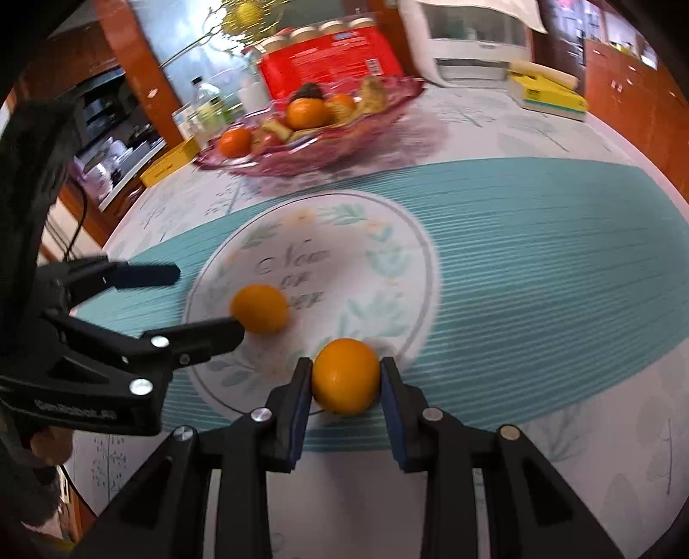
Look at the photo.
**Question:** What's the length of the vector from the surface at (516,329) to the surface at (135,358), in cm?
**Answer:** 17.5 cm

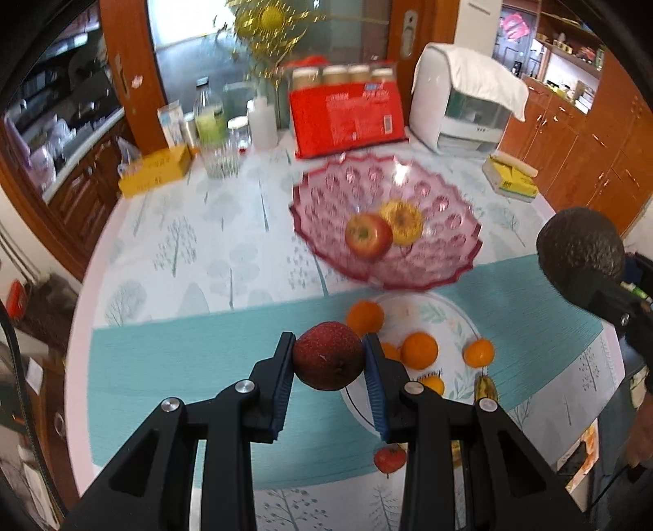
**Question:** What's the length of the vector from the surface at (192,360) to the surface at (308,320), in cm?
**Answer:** 16.0 cm

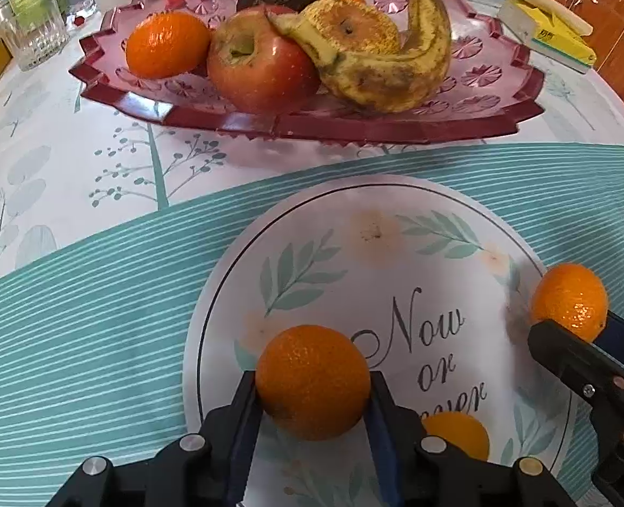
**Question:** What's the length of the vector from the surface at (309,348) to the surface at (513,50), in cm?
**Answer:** 21.9 cm

